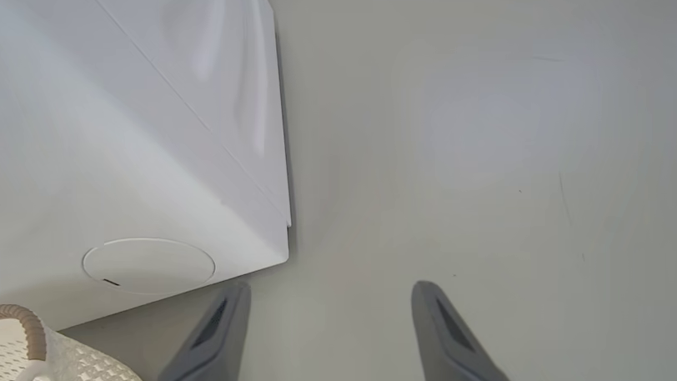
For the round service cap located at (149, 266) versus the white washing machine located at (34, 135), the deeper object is the round service cap.
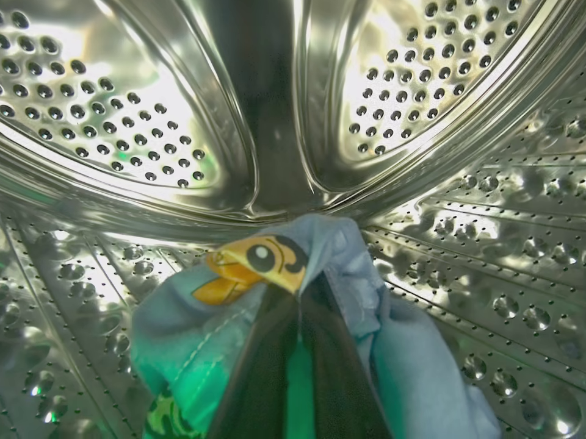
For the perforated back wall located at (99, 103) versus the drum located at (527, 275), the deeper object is the perforated back wall.
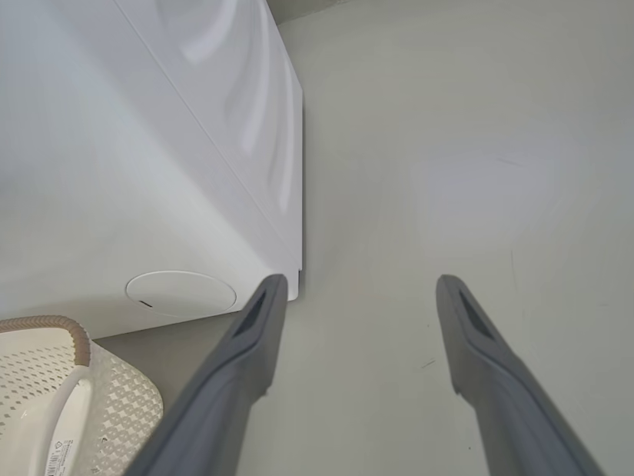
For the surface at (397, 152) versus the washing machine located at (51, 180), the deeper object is the surface at (397, 152).
